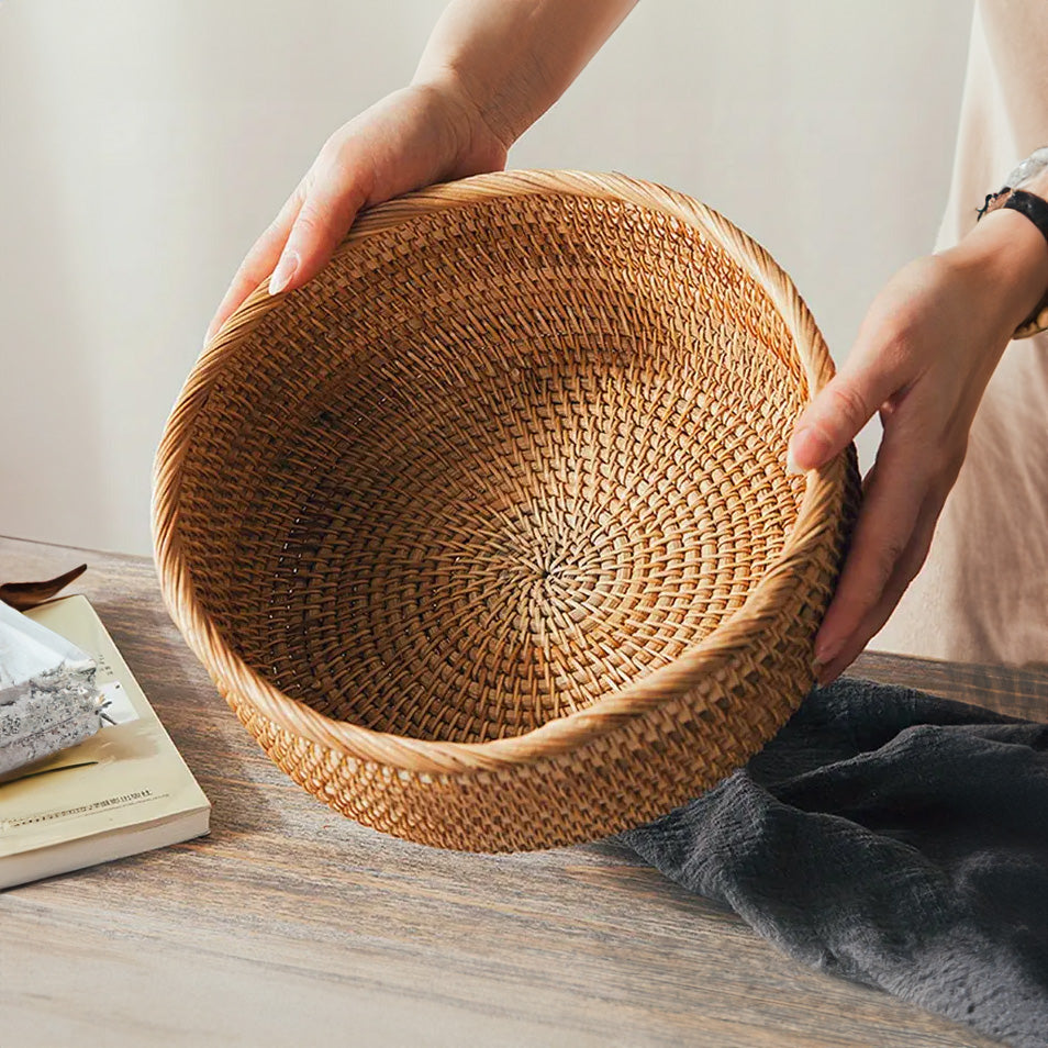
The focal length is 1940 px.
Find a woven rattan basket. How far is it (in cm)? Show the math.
Position in the image: (505, 512)
Endpoints: (247, 726), (786, 276)
Size in the image = sqrt((786 - 247)**2 + (726 - 276)**2) = 702 px
Actual size ~ 27.0 cm
Depth = focal length * actual size / size in the image = 1940 * 27.0 / 702 = 74.6 cm
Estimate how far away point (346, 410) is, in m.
0.810
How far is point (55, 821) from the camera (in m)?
0.680
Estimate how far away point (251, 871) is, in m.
0.674
